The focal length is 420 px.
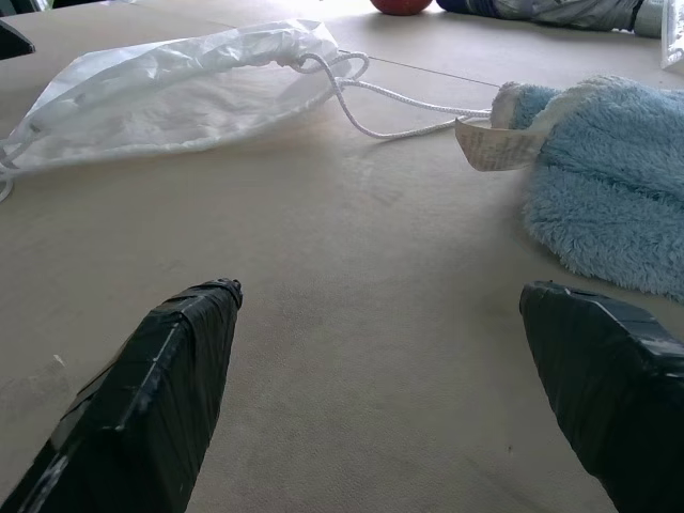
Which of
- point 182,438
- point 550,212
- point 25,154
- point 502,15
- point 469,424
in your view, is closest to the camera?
point 182,438

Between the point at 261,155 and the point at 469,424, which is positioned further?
the point at 261,155

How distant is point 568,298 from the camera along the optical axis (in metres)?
0.081

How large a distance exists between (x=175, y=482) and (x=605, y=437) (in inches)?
2.72

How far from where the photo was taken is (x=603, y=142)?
148 millimetres

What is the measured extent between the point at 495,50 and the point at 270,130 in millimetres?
240

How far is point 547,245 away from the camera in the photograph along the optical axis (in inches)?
6.40

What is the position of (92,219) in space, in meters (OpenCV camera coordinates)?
(-0.117, -0.018, 0.201)

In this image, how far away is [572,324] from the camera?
7.9 cm

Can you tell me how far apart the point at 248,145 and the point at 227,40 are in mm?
63

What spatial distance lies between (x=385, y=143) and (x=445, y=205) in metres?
0.069

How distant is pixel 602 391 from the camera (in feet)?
0.226

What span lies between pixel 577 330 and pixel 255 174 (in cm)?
18.0

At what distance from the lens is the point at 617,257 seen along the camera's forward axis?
0.475 ft

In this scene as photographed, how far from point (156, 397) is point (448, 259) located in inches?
4.92

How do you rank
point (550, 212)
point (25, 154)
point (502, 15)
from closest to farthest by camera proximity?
1. point (550, 212)
2. point (25, 154)
3. point (502, 15)

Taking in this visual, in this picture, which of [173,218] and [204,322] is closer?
[204,322]

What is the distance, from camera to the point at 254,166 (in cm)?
22.9

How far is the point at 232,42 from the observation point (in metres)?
0.243

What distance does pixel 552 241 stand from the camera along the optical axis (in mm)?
157

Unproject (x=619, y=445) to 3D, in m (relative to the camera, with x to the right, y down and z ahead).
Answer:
(0.045, 0.030, 0.065)

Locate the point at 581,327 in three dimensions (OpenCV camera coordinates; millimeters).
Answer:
(45, 13, 76)

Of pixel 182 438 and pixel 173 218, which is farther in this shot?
pixel 173 218
